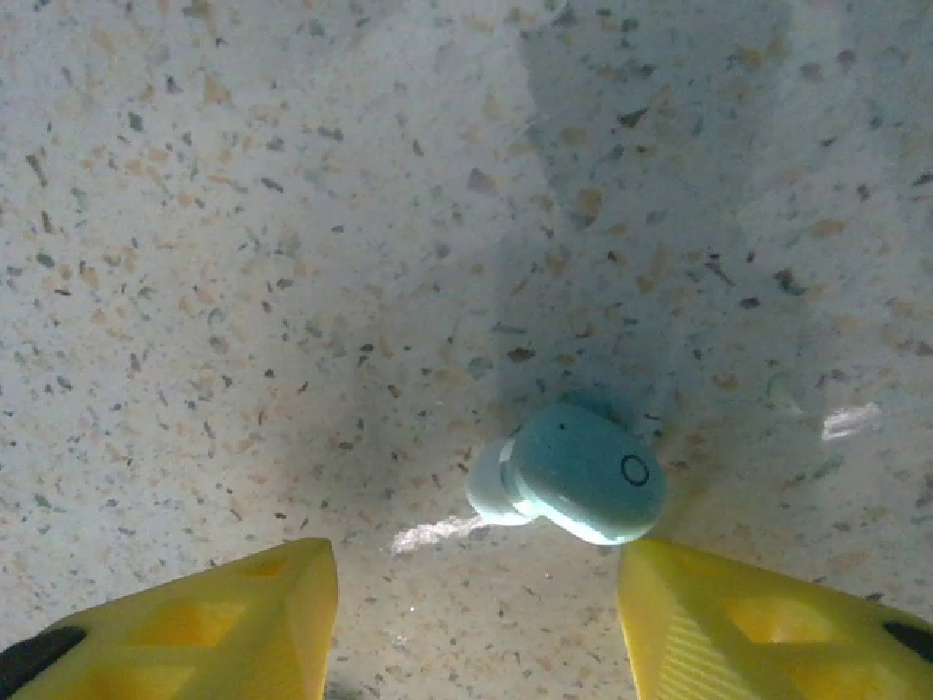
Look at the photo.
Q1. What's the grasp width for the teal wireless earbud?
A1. 0.016 metres

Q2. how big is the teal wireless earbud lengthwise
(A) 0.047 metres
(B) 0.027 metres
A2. B

